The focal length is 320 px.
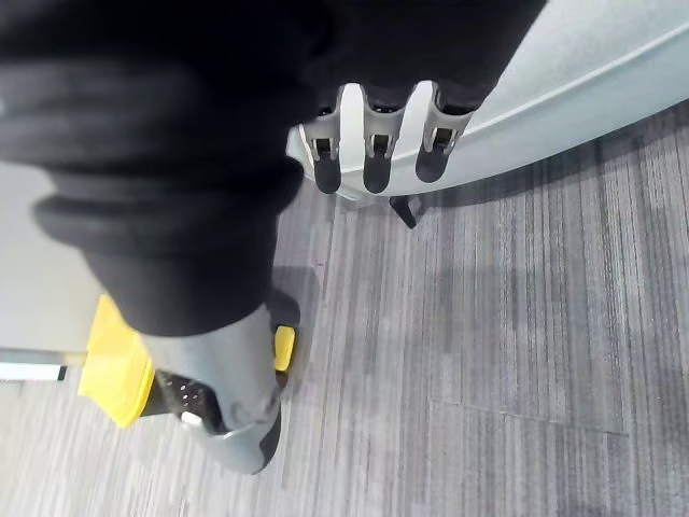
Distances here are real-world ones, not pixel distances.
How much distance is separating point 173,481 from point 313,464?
82.1 cm

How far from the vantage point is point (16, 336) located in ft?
2.398

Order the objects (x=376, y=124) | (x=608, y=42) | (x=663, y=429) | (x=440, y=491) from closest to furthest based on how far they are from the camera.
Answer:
(x=376, y=124)
(x=608, y=42)
(x=663, y=429)
(x=440, y=491)

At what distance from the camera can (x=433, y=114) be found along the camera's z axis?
0.115m

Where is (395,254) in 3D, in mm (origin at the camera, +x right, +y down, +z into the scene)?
(158, -40, 866)

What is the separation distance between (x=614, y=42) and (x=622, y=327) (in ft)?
1.371

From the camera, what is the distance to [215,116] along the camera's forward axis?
44mm

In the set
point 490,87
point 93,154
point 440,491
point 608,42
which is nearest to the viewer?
point 93,154

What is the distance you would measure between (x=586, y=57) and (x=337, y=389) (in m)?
0.799

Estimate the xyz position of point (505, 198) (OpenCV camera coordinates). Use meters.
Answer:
(0.363, -0.153, 0.700)

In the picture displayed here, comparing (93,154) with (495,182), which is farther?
(495,182)

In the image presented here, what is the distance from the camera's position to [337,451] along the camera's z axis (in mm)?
803

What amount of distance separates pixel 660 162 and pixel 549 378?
40.0 cm

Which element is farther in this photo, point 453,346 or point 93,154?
point 453,346

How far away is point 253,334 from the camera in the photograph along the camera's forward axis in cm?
6.8

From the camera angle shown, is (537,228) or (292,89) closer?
(292,89)

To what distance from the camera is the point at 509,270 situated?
2.123ft

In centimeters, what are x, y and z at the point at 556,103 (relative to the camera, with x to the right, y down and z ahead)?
(21.3, -16.1, 31.6)

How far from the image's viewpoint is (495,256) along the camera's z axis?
0.676 m

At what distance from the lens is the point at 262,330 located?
0.070 m

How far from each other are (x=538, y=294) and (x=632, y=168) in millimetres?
261

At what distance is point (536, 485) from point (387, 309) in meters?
0.440

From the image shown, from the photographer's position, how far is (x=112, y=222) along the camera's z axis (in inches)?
1.83
